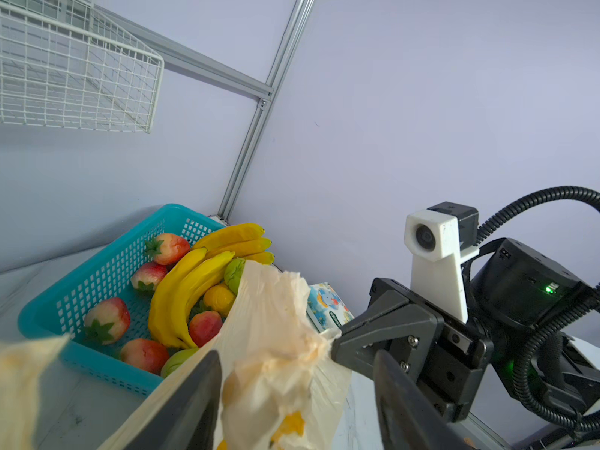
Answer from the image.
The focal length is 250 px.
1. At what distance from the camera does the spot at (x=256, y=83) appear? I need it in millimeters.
621 mm
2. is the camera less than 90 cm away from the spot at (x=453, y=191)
Yes
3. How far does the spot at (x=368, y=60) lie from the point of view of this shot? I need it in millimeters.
590 mm
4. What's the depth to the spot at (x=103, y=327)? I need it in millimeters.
370 mm
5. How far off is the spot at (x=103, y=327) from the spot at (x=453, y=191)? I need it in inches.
27.6 in
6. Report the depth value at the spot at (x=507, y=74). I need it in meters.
0.492 m
